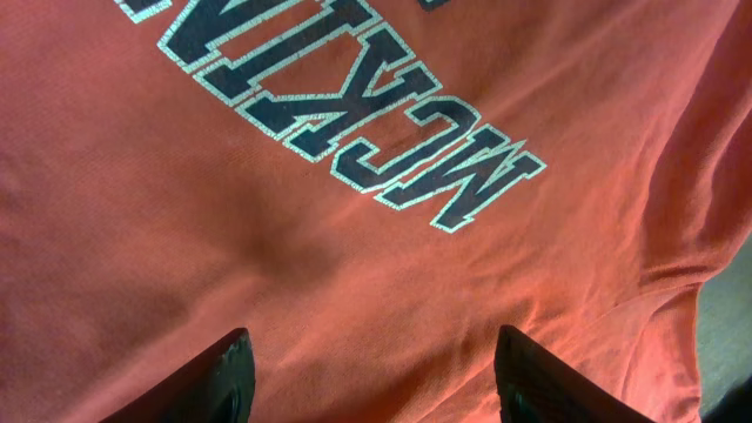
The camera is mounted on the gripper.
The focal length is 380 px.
The in-plane displacement between the gripper axis and the shirt seen at [351, 270] amounts to 7 mm left and 4 mm up.
For the fingertips to be even with the shirt seen at [351, 270], the arm must advance 28 mm.
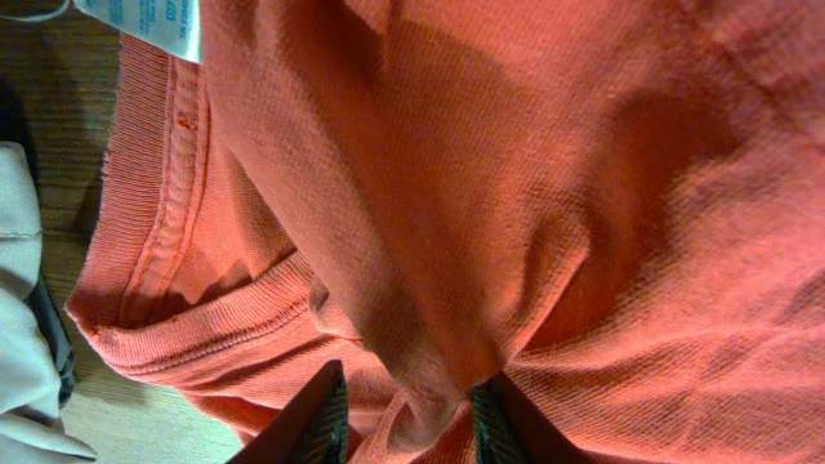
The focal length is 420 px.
The in-plane displacement between the gripper axis and the white label seen at [143, 19] amounts to 56 mm left and 74 mm up.
For the fingertips to be even with the white label seen at [143, 19], the arm must advance 27 mm.
